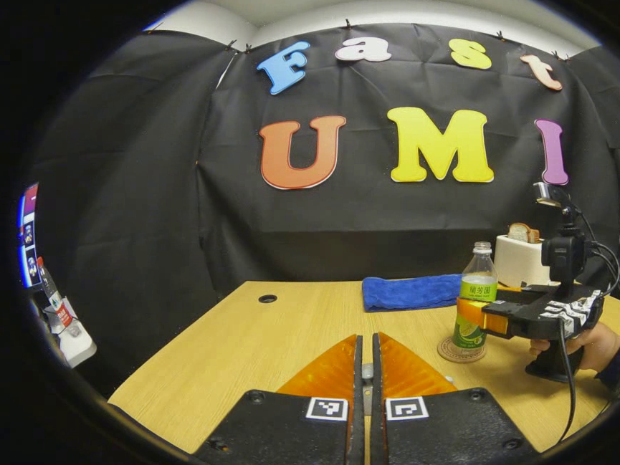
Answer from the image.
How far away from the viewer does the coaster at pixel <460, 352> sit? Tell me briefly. From where the picture was taken, the coaster at pixel <460, 352> is about 263 mm away.
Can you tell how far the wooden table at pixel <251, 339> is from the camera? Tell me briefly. Measured from the camera, the wooden table at pixel <251, 339> is 404 mm away.
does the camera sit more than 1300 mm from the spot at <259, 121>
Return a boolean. false
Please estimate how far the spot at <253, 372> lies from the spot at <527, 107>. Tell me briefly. Measured in 3D, the distance from the spot at <253, 372> to the spot at <527, 107> is 1199 mm.
